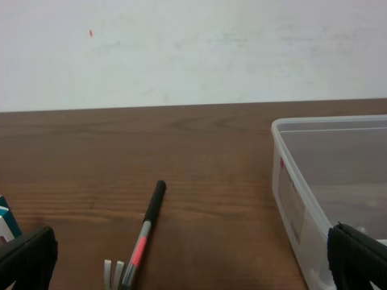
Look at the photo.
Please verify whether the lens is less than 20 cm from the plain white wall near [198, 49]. No
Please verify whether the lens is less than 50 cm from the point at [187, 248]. Yes
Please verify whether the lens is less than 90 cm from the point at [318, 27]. Yes
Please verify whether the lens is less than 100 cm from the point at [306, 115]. Yes
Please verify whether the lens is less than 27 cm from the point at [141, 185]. No
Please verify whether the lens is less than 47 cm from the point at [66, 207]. Yes
